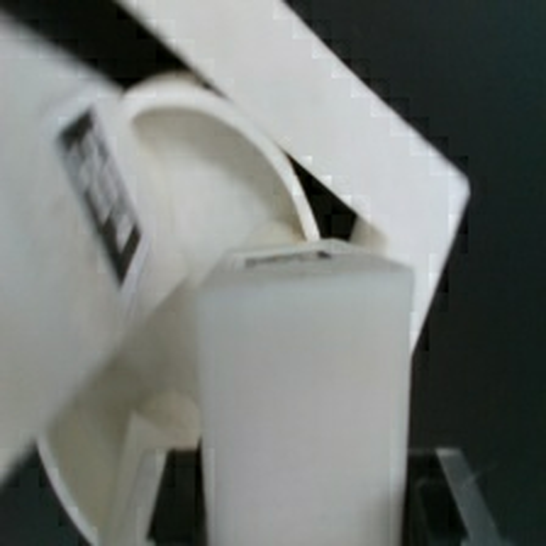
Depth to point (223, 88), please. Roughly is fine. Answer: 4 inches.
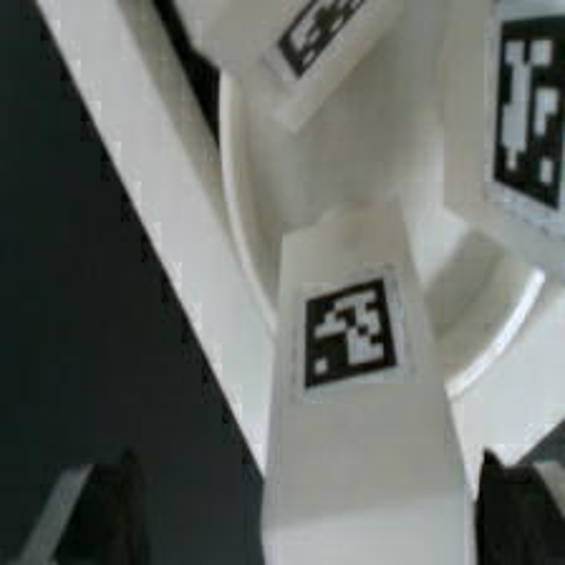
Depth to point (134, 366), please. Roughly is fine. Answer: 7 inches.
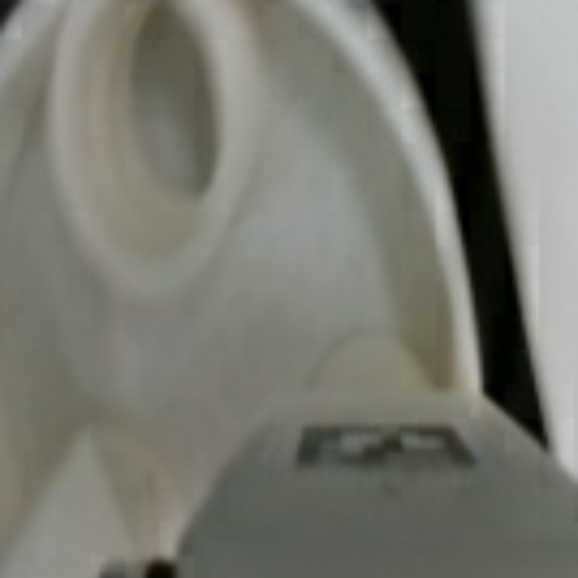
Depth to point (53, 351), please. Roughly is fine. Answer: 6 inches.
